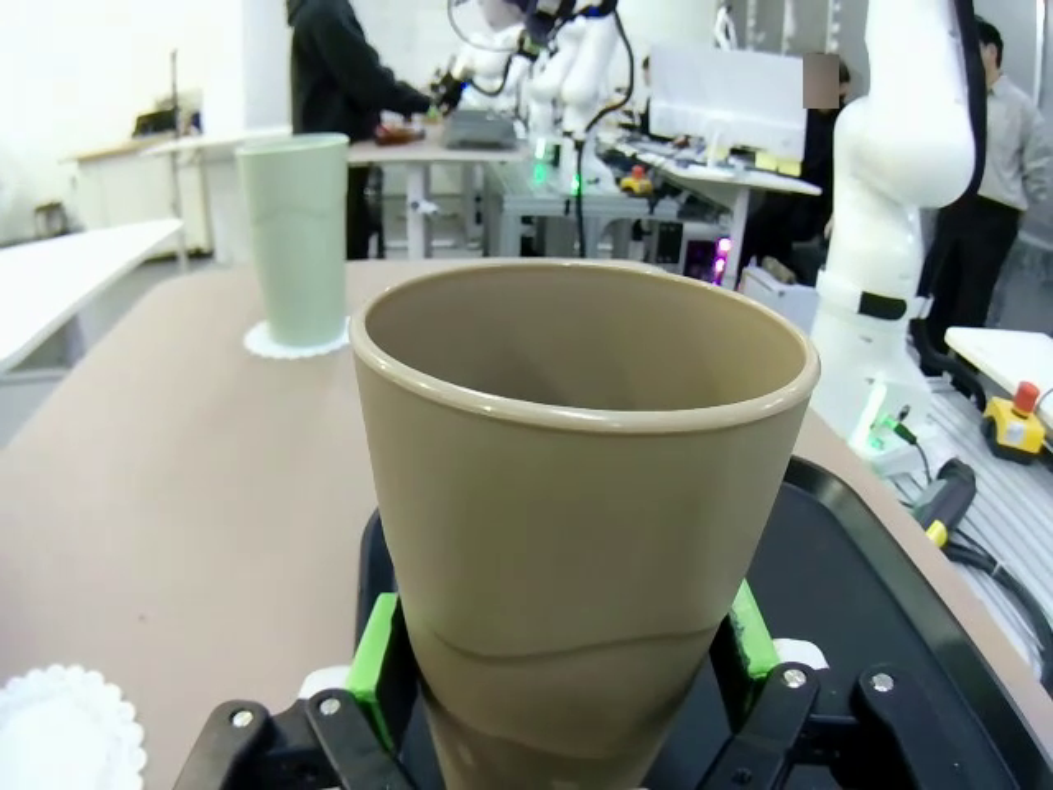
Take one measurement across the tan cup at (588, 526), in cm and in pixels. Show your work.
Real size ~ 5.8 cm
Edges: (385, 526), (762, 526)
Apparent size = 762 - 385 = 377 px
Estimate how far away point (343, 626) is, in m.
0.234
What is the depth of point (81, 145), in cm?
373.2
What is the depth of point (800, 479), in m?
0.325
